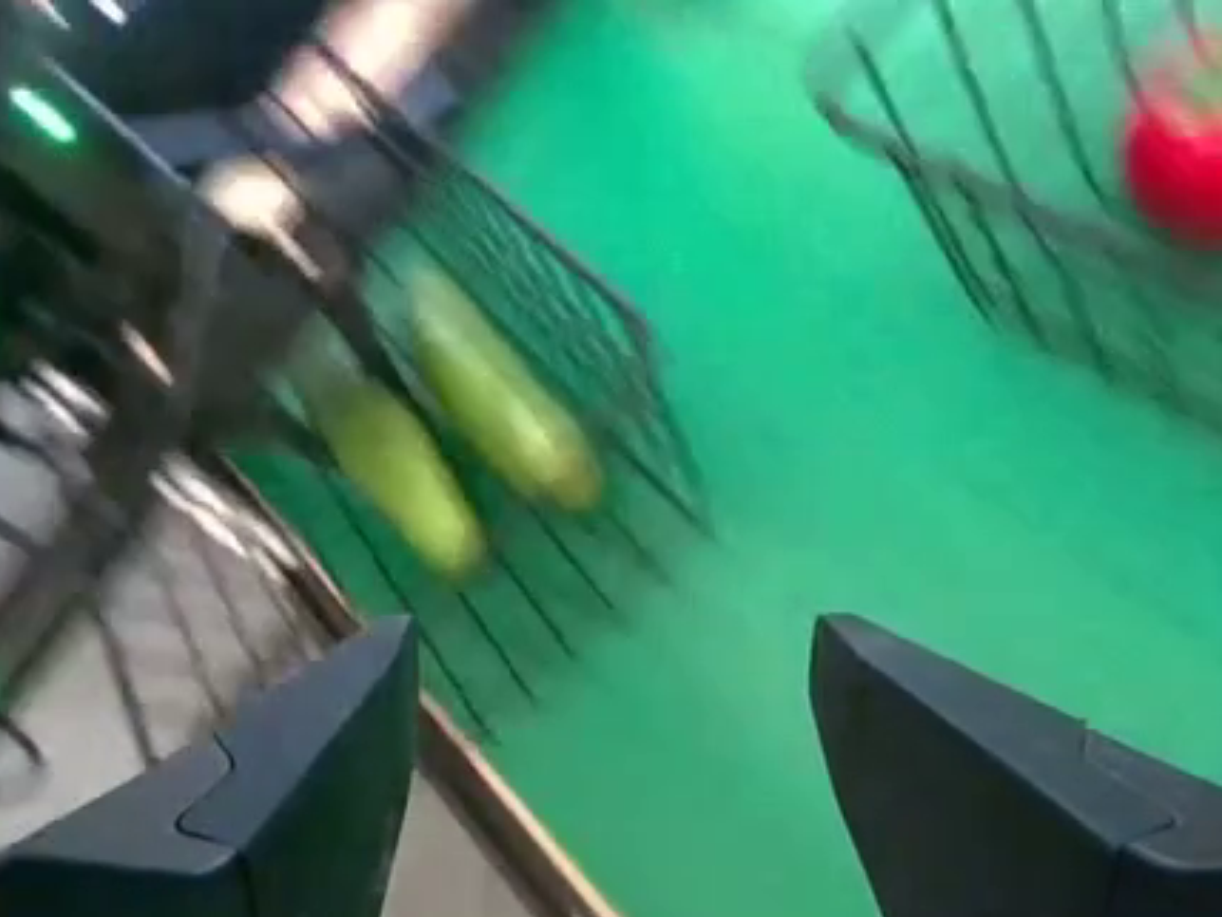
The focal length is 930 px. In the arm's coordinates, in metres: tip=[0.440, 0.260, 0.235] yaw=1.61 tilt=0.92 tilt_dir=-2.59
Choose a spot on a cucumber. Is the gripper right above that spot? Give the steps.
Cucumber: pixel (494, 400)
Spot straight below the gripper: (999, 824)
Error right in the picture ≈ -0.176 m
Error up in the picture ≈ 0.189 m
Picture right, in the arm's axes = (cos(yaw), sin(yaw)) = (cos(1.61), sin(1.61)) = (-0.039, 0.999)
Picture up, in the arm's axes = (-sin(yaw), cos(yaw)) = (-0.999, -0.039)
Move = error right × picture right + error up × picture up = -0.176 × (-0.039, 0.999) + 0.189 × (-0.999, -0.039) = (-0.182, -0.183) m
Target = tip + move = (0.440, 0.260) + (-0.182, -0.183) = (0.258, 0.077) m
Distance to move = √((-0.182)² + (-0.183)²) = 0.258 m
Lined up (within 0.02 m)? 0.258 ≥ 0.02, so no
